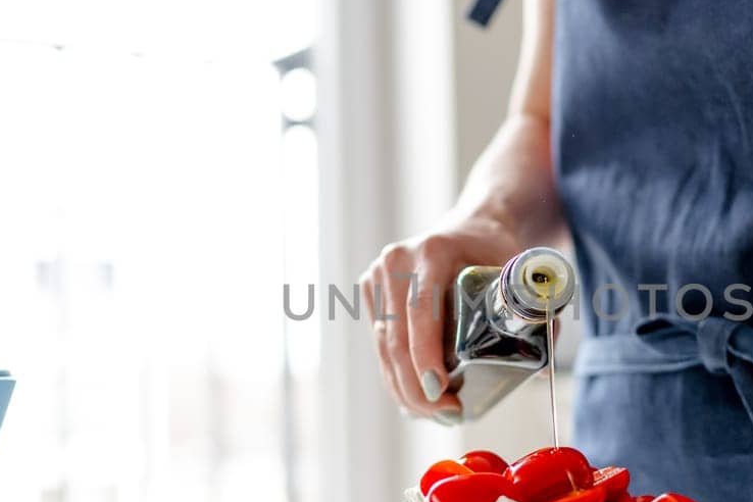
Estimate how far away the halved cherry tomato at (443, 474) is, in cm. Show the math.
Opposite edges: (419, 490), (468, 467)
Physical size ≈ 2.9 cm
Apparent size = √((468 − 419)² + (490 − 467)²) = 54 px
Focal length ≈ 1260 px
Distance = focal length × physical size ÷ apparent size = 1260 × 2.9 ÷ 54 = 67.7 cm
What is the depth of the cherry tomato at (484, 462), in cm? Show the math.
Opposite edges: (459, 460), (508, 464)
Physical size ≈ 2.7 cm
Apparent size = √((508 − 459)² + (464 − 460)²) = 49 px
Distance = focal length × physical size ÷ apparent size = 1260 × 2.7 ÷ 49 = 69.4 cm
